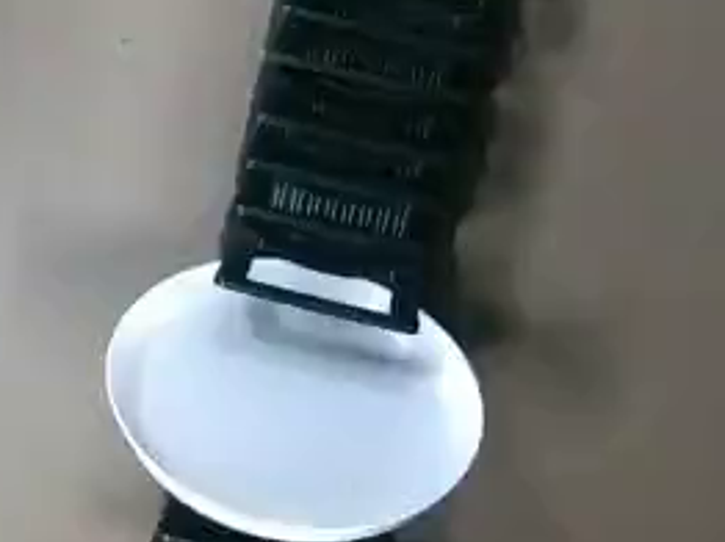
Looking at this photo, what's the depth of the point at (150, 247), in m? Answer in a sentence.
The camera sees the point at (150, 247) at a depth of 0.606 m.
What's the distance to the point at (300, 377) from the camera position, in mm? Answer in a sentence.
Relative to the camera, the point at (300, 377) sits at a depth of 560 mm.
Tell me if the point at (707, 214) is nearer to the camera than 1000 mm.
yes
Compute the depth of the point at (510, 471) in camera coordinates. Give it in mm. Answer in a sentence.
In this image, the depth of the point at (510, 471) is roughly 627 mm.
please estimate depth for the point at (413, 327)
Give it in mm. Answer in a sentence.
The distance from the camera to the point at (413, 327) is 554 mm.
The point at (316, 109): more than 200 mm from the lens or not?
yes
